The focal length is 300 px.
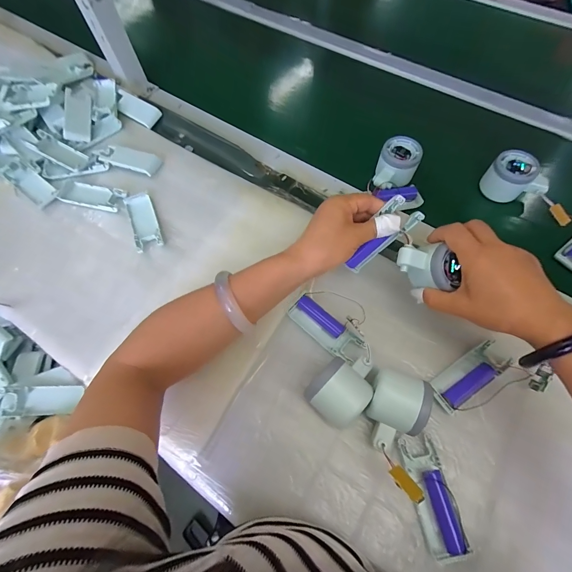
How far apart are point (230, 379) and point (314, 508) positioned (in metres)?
0.158

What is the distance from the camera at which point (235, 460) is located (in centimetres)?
33.3

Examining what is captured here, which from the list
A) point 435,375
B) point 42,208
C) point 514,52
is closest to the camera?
point 435,375

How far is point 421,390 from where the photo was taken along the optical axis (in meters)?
0.301

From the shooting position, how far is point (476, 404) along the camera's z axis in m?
0.337

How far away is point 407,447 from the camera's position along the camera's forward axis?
0.327 meters

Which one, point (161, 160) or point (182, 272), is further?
point (161, 160)

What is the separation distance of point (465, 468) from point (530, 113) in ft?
2.031

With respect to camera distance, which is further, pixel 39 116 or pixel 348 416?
pixel 39 116

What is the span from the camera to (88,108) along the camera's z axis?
534 mm

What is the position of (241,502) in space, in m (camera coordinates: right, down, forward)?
(-0.046, 0.223, 0.314)

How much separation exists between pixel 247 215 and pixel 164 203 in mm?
135

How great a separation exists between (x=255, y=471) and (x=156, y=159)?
48.2cm

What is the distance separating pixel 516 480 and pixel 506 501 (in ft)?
0.076

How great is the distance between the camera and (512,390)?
336 millimetres

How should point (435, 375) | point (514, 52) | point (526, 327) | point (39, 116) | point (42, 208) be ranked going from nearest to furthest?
point (526, 327) → point (435, 375) → point (42, 208) → point (39, 116) → point (514, 52)

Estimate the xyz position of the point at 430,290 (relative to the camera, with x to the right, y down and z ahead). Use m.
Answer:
(0.155, 0.005, 0.324)

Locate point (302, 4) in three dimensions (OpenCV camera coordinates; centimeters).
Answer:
(6.3, -105.9, 113.0)

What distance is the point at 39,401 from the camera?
420 mm

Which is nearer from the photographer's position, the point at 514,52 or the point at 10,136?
the point at 10,136

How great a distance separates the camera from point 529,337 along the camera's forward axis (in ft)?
0.830

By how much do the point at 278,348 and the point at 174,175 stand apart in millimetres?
329

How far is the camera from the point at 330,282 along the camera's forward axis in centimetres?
40.9
